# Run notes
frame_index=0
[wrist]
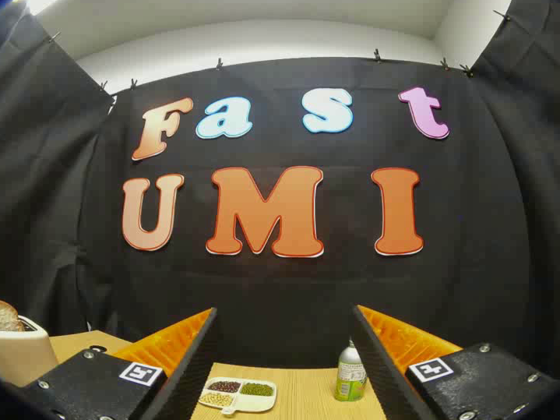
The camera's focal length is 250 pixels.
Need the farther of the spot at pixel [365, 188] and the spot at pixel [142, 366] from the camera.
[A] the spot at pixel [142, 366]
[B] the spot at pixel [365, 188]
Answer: [B] the spot at pixel [365, 188]
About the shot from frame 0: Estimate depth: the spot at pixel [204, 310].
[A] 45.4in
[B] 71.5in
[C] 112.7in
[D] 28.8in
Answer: [D] 28.8in
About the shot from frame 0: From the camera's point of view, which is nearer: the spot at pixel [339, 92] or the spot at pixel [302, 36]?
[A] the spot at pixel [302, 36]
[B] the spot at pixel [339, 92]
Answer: [B] the spot at pixel [339, 92]
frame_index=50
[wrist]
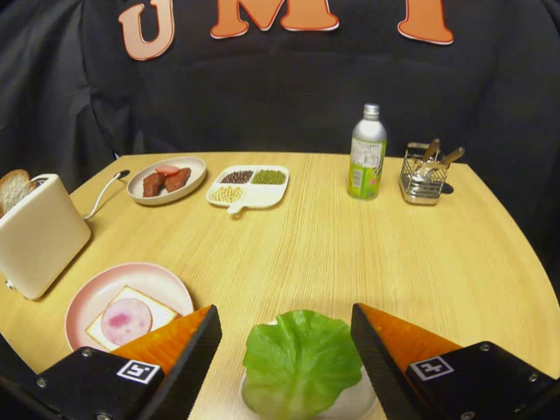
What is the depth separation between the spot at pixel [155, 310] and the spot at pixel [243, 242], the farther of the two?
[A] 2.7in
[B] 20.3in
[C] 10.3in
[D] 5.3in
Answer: [D] 5.3in
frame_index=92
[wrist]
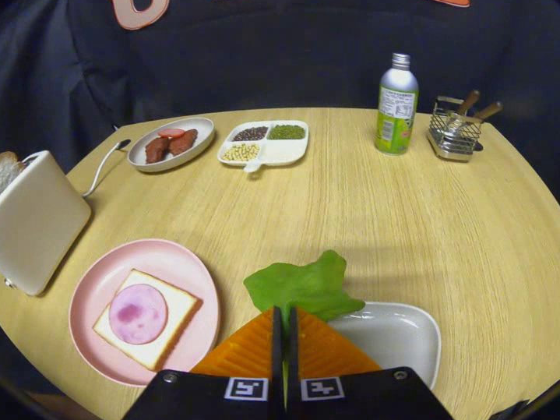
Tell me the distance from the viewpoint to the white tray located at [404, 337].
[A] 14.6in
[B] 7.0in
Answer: [B] 7.0in
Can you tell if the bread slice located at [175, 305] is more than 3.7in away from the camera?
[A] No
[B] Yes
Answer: [B] Yes
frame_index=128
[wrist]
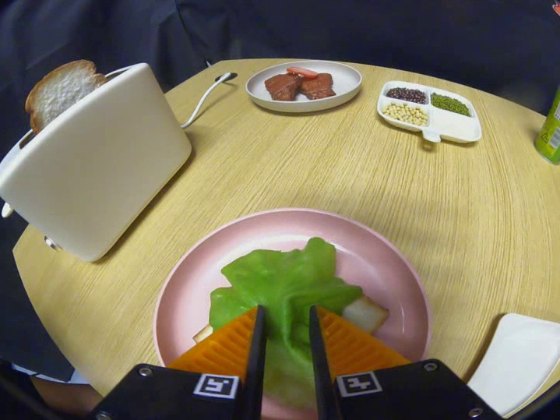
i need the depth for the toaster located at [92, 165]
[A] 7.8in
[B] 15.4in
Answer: [A] 7.8in
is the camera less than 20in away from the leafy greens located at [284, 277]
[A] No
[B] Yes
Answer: [B] Yes
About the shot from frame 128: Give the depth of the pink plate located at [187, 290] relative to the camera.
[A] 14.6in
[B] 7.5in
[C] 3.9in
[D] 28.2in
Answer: [B] 7.5in
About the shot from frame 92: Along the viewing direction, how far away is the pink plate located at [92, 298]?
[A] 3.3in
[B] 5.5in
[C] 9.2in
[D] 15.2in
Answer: [C] 9.2in
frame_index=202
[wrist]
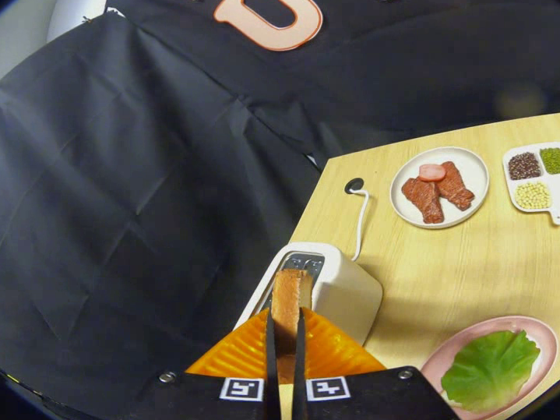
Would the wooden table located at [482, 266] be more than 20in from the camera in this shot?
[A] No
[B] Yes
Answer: [A] No
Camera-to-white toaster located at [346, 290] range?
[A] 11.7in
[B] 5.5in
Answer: [A] 11.7in
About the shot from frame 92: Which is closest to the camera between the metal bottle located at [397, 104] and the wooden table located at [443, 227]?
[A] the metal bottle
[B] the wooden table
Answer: [B] the wooden table
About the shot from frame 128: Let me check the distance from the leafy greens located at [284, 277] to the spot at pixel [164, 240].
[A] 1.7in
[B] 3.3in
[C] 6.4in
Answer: [C] 6.4in
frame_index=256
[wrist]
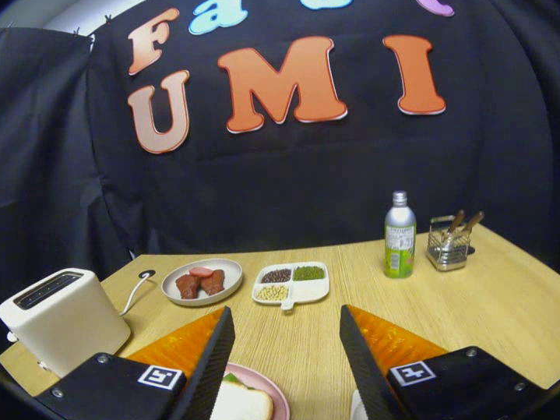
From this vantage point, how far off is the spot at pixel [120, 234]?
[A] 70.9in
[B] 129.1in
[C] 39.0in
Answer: [C] 39.0in
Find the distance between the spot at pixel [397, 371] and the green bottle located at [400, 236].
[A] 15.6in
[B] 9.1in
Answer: [A] 15.6in
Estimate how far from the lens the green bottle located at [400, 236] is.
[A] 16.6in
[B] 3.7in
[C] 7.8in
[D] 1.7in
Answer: [A] 16.6in
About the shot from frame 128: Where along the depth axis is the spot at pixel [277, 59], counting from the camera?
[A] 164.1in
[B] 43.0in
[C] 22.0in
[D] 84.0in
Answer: [C] 22.0in
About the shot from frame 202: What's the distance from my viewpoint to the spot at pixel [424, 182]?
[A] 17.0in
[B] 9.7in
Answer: [A] 17.0in
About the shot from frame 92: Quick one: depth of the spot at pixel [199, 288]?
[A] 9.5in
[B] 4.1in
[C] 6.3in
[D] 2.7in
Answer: [A] 9.5in
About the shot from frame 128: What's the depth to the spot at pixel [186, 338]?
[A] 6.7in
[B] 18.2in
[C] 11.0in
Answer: [A] 6.7in
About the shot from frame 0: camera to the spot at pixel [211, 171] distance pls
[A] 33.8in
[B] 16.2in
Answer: [A] 33.8in
